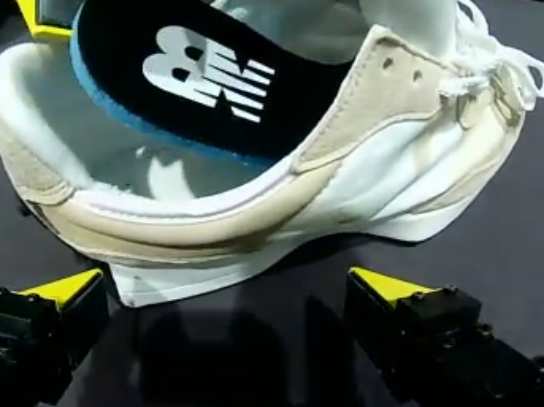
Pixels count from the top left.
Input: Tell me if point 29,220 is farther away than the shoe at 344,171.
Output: yes
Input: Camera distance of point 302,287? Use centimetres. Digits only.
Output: 16.6
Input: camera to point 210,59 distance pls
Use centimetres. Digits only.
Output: 9.4
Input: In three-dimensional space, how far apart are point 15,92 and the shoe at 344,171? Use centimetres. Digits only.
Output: 9.4
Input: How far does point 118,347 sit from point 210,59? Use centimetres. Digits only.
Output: 14.2
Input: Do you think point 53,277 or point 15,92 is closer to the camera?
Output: point 15,92
